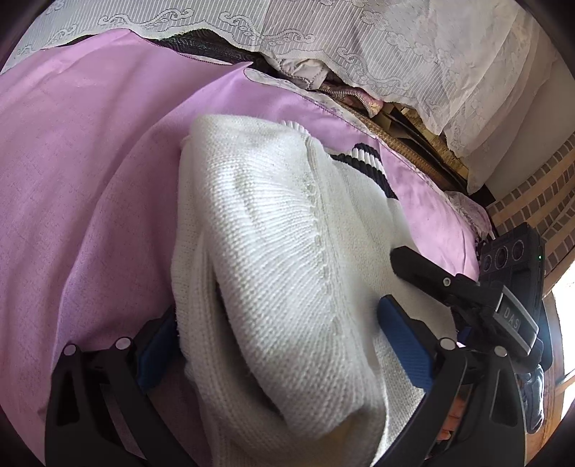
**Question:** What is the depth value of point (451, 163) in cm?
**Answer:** 51 centimeters

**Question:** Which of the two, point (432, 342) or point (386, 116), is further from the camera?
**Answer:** point (386, 116)

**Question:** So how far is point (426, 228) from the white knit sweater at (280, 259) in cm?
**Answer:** 29 centimeters

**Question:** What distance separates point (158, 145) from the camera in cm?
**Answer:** 12 centimeters

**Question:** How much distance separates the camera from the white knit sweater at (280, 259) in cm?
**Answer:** 8 centimeters

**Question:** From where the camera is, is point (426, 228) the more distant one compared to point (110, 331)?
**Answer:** yes

